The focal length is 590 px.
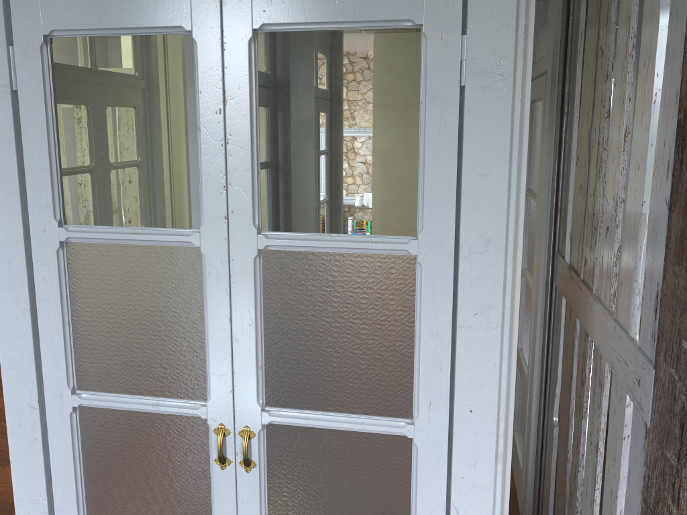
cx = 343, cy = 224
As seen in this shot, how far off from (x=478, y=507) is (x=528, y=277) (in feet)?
5.61

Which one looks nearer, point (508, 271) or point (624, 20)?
point (508, 271)

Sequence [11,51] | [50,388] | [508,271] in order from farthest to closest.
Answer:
[50,388] → [11,51] → [508,271]

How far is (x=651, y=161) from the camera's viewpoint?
1246 mm

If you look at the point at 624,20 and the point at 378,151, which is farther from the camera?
the point at 624,20

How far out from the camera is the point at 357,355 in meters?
1.37

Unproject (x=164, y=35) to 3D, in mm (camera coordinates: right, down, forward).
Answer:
(-401, -423, 1329)

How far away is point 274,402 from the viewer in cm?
143

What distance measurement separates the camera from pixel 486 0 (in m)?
1.17

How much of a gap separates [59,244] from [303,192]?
2.05 ft

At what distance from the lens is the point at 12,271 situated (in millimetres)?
1468

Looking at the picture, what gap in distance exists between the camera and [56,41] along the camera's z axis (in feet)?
4.52

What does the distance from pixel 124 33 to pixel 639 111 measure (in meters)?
1.16

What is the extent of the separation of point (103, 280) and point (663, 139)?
1.28 m

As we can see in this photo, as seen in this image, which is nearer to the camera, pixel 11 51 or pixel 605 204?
pixel 11 51

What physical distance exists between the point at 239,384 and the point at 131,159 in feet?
1.94

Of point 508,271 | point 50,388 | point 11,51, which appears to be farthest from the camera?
point 50,388

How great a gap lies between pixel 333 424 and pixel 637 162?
0.91 meters

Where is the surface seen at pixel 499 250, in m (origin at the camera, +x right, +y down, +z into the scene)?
(0.33, 0.06, 1.25)

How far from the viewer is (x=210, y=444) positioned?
58.0 inches

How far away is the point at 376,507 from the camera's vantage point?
4.68 ft

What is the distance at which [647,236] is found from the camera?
4.03 ft

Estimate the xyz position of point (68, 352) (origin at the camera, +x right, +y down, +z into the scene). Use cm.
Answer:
(-69, 32, 150)
